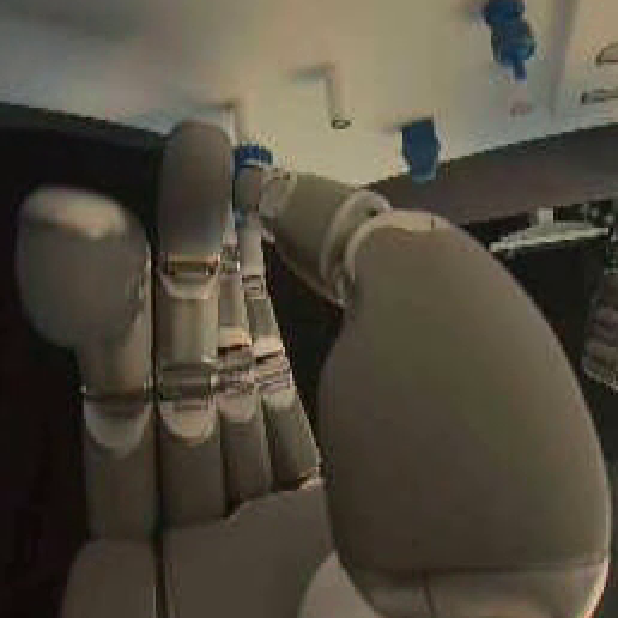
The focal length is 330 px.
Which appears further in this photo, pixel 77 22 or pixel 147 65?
pixel 147 65

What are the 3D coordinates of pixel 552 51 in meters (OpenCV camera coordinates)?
(0.091, -0.078, 0.085)

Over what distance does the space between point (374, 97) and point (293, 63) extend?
4.4 centimetres

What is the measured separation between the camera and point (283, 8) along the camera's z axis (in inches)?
2.95

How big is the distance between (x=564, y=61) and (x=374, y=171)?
151 millimetres

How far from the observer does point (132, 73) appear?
0.089 metres

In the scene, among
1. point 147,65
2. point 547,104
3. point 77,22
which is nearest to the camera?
point 77,22

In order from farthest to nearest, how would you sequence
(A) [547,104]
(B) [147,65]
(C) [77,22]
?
1. (A) [547,104]
2. (B) [147,65]
3. (C) [77,22]

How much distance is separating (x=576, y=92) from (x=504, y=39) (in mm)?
70

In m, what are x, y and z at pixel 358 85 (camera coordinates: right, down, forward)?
(0.019, -0.073, 0.118)

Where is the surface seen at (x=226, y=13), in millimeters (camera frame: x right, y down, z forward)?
(-24, -65, 73)

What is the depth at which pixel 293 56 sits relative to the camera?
9.7cm

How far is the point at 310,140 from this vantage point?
0.165 meters

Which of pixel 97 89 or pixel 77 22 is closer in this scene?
pixel 77 22

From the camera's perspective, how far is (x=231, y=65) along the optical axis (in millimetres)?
97

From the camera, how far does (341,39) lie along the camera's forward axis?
91 millimetres

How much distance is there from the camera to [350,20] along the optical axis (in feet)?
0.269

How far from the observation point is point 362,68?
107 mm

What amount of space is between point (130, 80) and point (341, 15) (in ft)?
0.239

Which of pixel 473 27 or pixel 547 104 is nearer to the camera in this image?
pixel 473 27

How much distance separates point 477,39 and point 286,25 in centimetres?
6.7

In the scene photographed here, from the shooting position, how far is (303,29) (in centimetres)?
8.5
